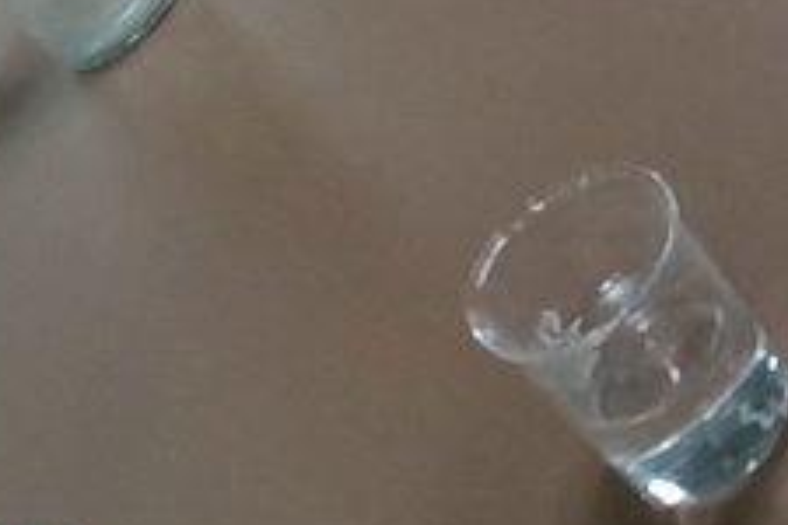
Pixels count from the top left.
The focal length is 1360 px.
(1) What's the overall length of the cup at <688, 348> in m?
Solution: The true length of the cup at <688, 348>, not its pixel size, is 0.080 m.
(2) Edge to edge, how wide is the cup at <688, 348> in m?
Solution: The real width of the cup at <688, 348> is roughly 0.041 m.
